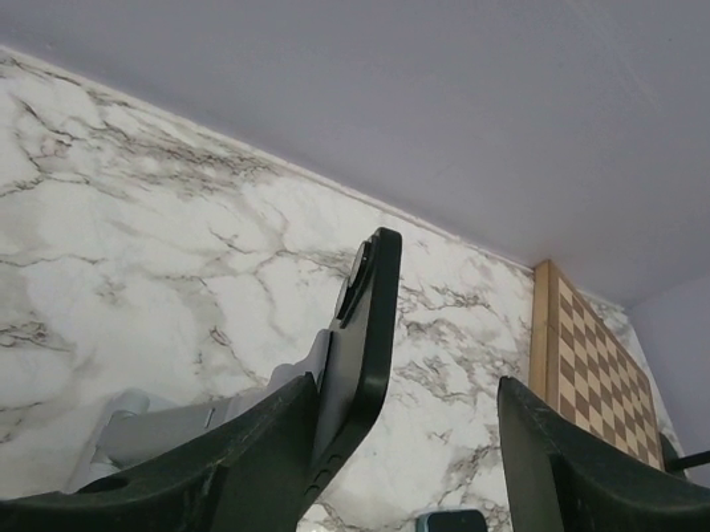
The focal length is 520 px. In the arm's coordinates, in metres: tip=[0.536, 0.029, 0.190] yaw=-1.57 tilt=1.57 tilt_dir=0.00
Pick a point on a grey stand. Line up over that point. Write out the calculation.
Grey stand: pixel (146, 433)
Where the gripper would land: (153, 525)
Offset right in the image ≈ -0.029 m
Offset up in the image ≈ 0.020 m
Image right, in the arm's axes = (cos(yaw), sin(yaw)) = (cos(-1.57), sin(-1.57)) = (0.001, -1.000)
Image up, in the arm's axes = (-sin(yaw), cos(yaw)) = (1.000, 0.001)
Move = offset right · image right + offset up · image up = -0.029 · (0.001, -1.000) + 0.020 · (1.000, 0.001) = (0.020, 0.029) m
Target = tip + move = (0.536, 0.029) + (0.020, 0.029) = (0.556, 0.058) m
Distance to move = √(0.020² + 0.029²) = 0.035 m
Lined up already (within 0.02 m)? 0.035 ≥ 0.02, so no
